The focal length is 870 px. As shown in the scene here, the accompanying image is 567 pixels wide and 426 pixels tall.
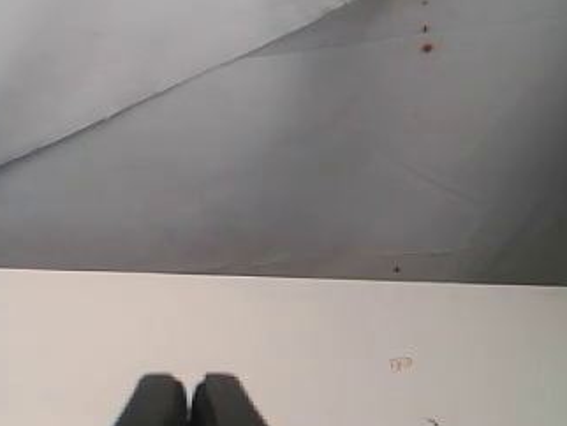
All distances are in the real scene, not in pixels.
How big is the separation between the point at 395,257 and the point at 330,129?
16.8cm

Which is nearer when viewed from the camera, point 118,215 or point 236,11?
point 236,11

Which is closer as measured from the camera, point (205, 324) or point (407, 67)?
point (205, 324)

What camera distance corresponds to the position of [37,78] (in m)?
0.902

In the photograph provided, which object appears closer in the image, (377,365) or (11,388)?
(11,388)

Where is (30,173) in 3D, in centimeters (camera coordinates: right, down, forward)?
(-28.1, -4.5, 94.4)

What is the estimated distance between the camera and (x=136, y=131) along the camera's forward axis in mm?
929

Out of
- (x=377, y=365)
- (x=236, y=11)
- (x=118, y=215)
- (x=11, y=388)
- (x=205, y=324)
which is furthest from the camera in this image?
(x=118, y=215)

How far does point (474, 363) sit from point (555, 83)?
425 mm

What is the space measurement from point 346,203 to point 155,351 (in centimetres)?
41.6

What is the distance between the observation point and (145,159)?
3.089 ft

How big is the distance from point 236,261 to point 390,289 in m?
0.323

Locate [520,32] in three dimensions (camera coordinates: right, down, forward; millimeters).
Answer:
(230, -177, 900)

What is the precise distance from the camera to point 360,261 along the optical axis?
993mm

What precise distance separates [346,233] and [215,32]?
265 mm

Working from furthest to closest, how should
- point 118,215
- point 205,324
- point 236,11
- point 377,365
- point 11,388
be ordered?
point 118,215 > point 236,11 > point 205,324 > point 377,365 > point 11,388

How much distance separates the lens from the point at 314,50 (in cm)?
90.2

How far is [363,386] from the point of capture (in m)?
0.561

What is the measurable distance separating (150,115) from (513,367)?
48.6 cm

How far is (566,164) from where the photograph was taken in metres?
0.955

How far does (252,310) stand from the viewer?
657 millimetres

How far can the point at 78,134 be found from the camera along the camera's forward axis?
0.928m

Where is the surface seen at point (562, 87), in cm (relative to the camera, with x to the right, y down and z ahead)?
(27.6, -12.6, 92.2)
